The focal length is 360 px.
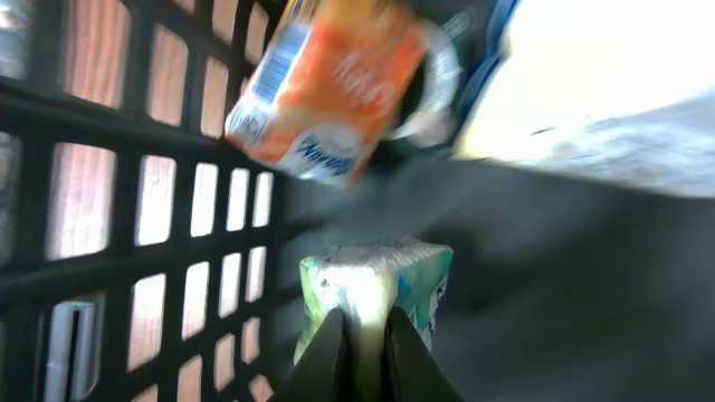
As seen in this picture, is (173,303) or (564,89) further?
(564,89)

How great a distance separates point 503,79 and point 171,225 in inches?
5.82

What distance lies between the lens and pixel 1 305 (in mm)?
68

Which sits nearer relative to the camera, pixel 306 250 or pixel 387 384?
pixel 387 384

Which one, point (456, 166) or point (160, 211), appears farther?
point (456, 166)

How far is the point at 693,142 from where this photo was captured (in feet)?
0.46

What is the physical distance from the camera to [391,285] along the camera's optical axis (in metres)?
0.09

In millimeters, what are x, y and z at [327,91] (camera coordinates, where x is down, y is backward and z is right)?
(-40, -131, -12)

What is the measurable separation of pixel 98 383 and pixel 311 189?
4.85 inches

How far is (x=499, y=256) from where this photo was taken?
0.617 ft

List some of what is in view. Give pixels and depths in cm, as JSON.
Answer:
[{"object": "white bag", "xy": [604, 77], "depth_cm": 14.3}, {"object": "orange packet", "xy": [324, 95], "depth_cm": 13.1}, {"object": "dark basket", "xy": [168, 223], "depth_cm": 11.2}]

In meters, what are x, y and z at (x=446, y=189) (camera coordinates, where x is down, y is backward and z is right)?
(-0.006, -0.189, 0.044)

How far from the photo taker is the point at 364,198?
0.634 feet

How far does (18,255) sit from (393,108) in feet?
0.42

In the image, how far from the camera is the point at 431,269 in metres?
0.12

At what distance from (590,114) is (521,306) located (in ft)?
0.33

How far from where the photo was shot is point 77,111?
0.08 meters

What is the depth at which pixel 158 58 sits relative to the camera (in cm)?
10.1
